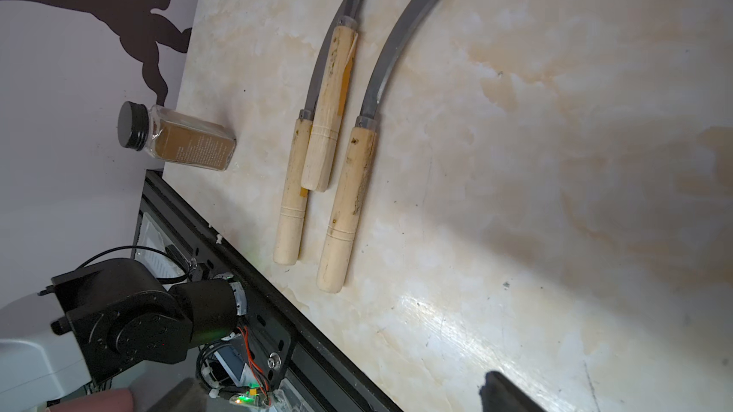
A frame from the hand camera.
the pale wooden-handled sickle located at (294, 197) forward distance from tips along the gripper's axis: 8 in.
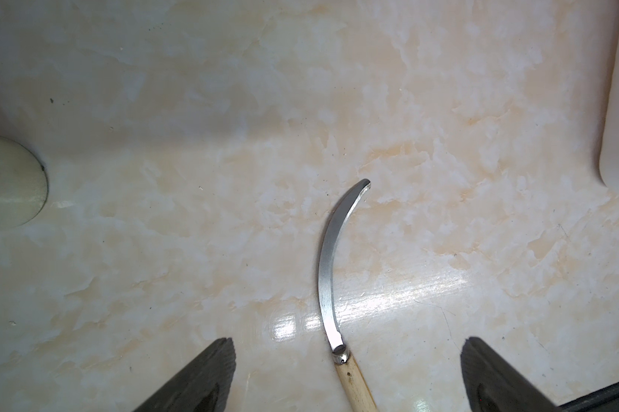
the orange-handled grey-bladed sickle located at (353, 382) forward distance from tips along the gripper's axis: 3 in.
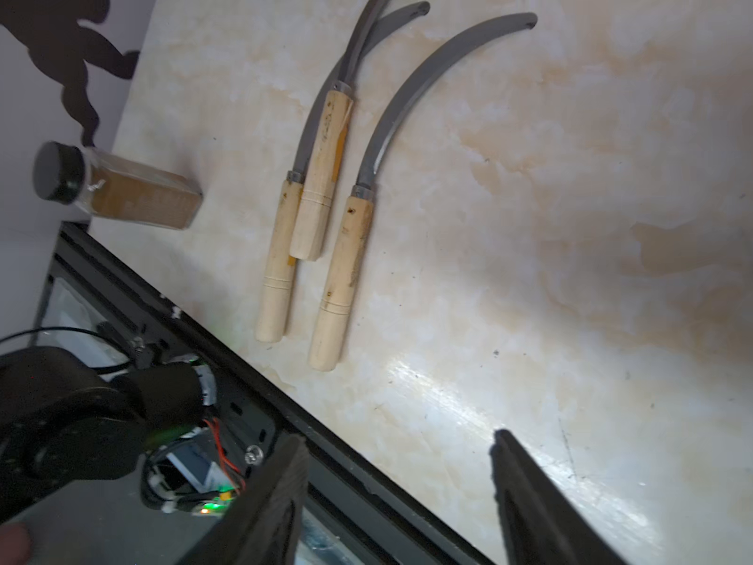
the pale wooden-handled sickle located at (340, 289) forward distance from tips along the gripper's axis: 6 in.
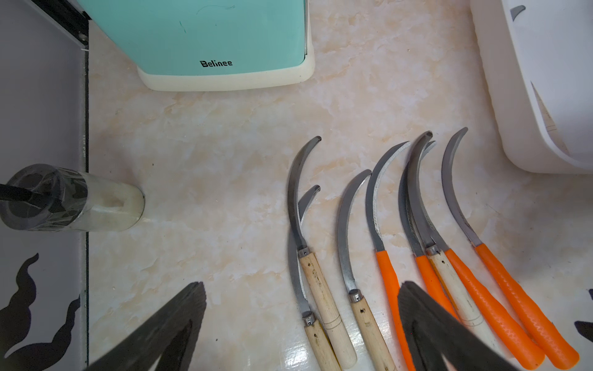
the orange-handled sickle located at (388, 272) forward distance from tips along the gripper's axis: 5 in.
